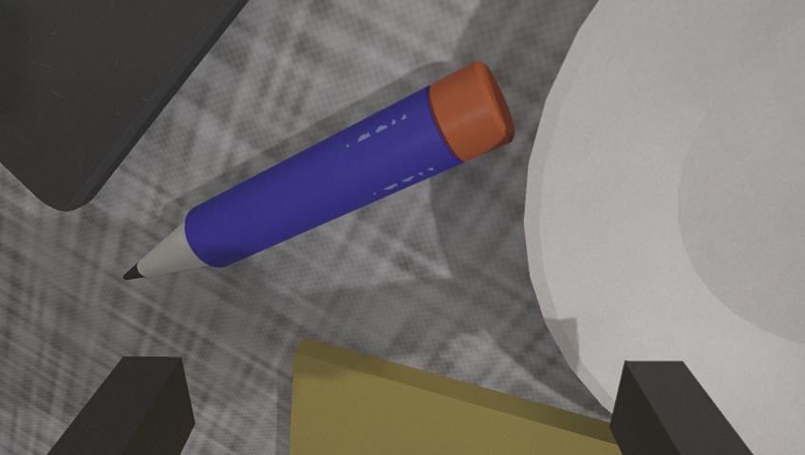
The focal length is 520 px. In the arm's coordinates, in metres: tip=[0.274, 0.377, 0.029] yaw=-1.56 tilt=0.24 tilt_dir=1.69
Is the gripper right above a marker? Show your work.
Marker: pixel (342, 173)
Spot straight below the gripper: (444, 268)
Gap right in the picture ~ -0.021 m
Gap up in the picture ~ 0.032 m
Picture right, in the arm's axes = (cos(yaw), sin(yaw)) = (cos(-1.56), sin(-1.56)) = (0.011, -1.000)
Picture up, in the arm's axes = (-sin(yaw), cos(yaw)) = (1.000, 0.011)
Move = gap right * picture right + gap up * picture up = -0.021 * (0.011, -1.000) + 0.032 * (1.000, 0.011) = (0.032, 0.021) m
Target = tip + move = (0.274, 0.377) + (0.032, 0.021) = (0.306, 0.398) m
Length of the move = sqrt(0.032**2 + 0.021**2) = 0.038 m
Lined up (within 0.02 m)? 0.038 >= 0.02, so no
